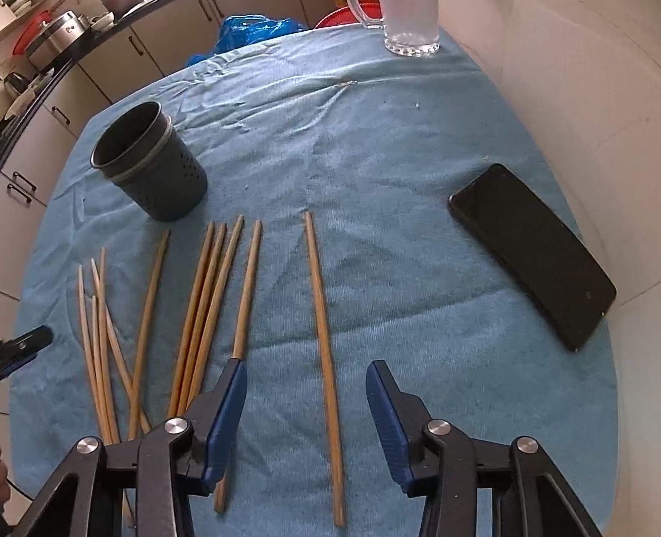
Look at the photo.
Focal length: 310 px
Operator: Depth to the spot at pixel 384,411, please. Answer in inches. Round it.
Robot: ~4 inches
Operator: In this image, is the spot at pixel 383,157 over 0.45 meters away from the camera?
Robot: nope
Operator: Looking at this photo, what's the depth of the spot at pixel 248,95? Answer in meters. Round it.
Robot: ~0.35 meters
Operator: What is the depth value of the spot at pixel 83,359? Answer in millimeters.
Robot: ~237 millimeters
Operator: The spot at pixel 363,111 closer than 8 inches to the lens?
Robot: nope
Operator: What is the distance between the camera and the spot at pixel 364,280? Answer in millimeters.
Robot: ~229 millimeters
